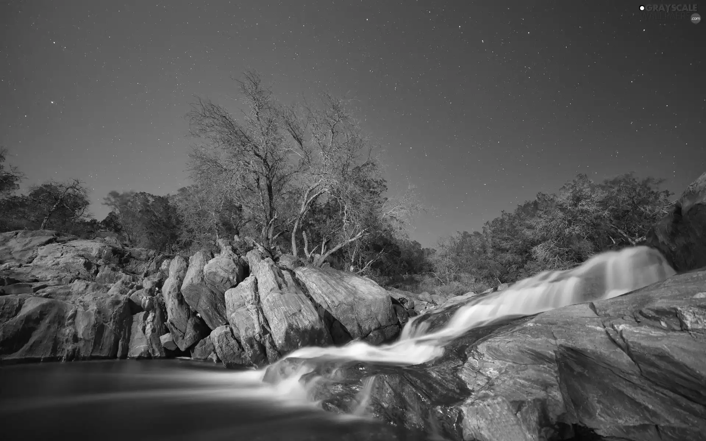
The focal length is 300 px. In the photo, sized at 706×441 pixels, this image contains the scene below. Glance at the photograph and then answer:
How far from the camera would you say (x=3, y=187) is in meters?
27.3

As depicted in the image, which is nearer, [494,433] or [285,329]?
[494,433]

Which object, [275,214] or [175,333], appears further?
[275,214]

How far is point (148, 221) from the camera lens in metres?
30.5

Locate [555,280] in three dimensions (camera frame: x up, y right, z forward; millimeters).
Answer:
(-2032, 6799, 10188)

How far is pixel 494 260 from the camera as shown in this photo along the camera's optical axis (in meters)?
28.5

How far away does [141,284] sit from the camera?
13.9m

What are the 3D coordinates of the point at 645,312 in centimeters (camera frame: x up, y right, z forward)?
(-137, 433, 450)

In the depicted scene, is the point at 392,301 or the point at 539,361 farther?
the point at 392,301

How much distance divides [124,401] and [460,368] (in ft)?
24.5

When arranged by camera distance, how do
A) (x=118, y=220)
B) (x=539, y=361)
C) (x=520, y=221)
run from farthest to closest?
(x=118, y=220) → (x=520, y=221) → (x=539, y=361)

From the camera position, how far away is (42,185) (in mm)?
30672

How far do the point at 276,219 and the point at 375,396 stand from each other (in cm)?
1784

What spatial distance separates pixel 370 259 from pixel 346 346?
62.6 ft

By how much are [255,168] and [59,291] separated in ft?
33.3

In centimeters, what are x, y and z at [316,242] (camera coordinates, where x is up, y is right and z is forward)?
(-192, -319, 2620)

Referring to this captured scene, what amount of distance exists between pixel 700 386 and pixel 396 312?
8.96 meters

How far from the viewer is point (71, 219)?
3188 centimetres

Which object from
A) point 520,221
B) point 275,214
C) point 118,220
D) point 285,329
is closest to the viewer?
point 285,329

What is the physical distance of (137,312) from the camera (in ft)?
41.1

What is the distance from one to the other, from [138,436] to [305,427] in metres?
2.78

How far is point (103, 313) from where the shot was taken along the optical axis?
11.5 m

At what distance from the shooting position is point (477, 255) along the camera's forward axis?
35.2m
